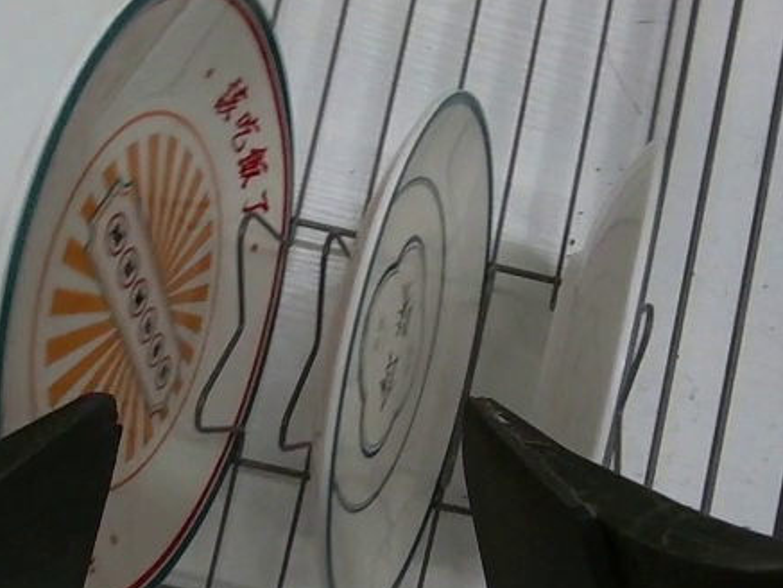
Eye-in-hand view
Input: Please report the left/right offset of the white plate at (409,312) from the gripper.
Output: Something like 4.0 cm right.
Input: How far must I push the gripper forward so the fingertips line up with the white plate at (409,312)?
Output: 8.4 cm more.
